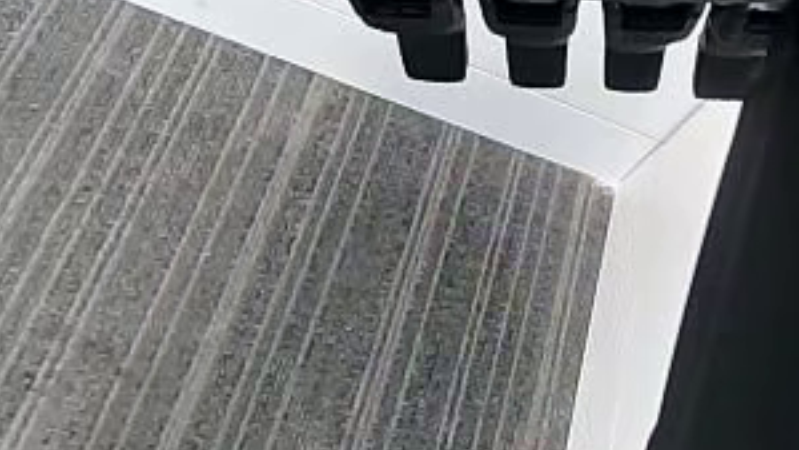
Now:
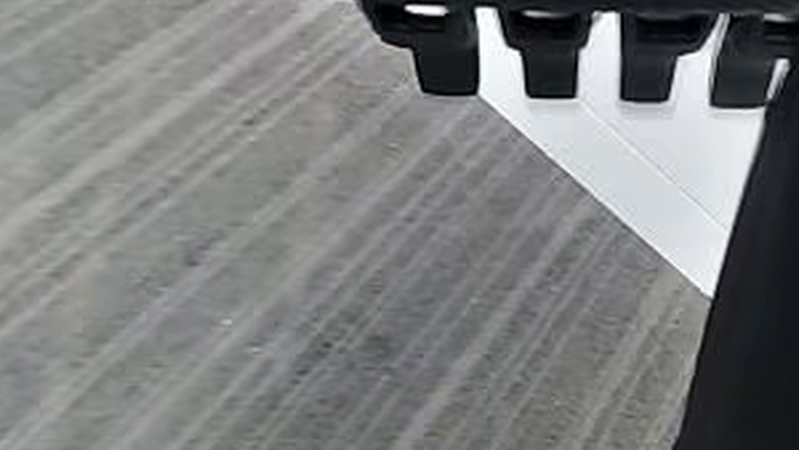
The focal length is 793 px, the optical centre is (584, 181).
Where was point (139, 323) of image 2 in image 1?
out of view
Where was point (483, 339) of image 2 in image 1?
[232, 294]
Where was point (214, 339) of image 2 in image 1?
out of view
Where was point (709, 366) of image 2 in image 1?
on the gripper
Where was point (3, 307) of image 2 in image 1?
out of view
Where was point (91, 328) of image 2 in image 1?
out of view
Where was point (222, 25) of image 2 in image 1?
out of view
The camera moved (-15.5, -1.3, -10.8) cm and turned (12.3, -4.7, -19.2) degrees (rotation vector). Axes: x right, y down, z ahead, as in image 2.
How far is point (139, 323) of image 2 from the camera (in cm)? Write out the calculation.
Match in image 1: out of view, so can't triangulate
Depth by eye: about 57.3 cm
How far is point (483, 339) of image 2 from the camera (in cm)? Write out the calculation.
Match in image 1: (232, 294)
Lens distortion: small
Without the rotation = (232, 294) rotated by (-12.3, 4.7, 19.2) degrees = (249, 350)
Disparity in x = 249 - 483 = -234 px
Pixels from centre = 249 - 584 = -335 px
Depth = (focal length * move right - pixels from centre * move ahead) / disparity = (793 * (-15.5) - (-335) * (-10.8)) / (-234) = (-12291.5 - 3618) / (-234) = -15909.5 / (-234) = 68.0 cm
